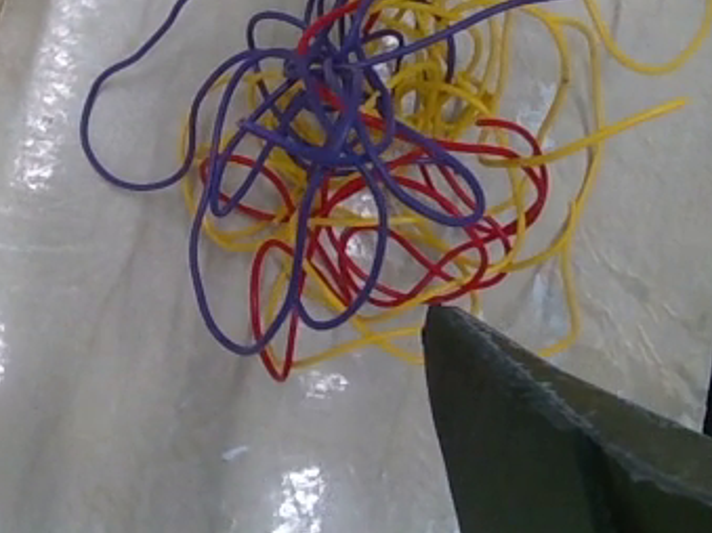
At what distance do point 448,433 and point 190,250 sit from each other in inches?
4.41

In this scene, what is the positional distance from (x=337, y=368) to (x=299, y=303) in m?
0.023

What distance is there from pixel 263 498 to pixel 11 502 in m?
0.070

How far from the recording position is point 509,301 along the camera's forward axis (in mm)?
256

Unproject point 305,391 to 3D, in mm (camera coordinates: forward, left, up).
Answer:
(241, 15, -36)

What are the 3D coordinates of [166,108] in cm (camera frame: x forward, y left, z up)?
(22.9, 5.4, 4.6)

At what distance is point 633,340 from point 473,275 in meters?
0.056

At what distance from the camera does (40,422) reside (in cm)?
22.3

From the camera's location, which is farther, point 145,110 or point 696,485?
point 145,110

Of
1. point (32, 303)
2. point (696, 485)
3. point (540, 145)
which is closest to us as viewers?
point (696, 485)

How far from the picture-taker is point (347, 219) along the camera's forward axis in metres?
0.236

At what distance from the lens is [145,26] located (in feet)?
0.743

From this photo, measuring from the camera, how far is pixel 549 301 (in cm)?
26.0

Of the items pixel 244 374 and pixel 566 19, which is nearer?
pixel 244 374

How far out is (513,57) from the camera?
25.5cm

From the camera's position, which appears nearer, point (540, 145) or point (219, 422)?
point (219, 422)

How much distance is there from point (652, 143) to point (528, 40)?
51 millimetres

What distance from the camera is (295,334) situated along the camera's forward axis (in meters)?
0.238

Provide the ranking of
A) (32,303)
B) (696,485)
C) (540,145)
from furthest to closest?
(540,145) → (32,303) → (696,485)

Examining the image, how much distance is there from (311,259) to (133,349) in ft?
0.187

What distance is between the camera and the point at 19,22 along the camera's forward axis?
0.217 m

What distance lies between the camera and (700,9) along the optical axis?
270mm

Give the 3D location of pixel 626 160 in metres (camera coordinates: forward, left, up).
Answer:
(0.265, -0.083, 0.033)
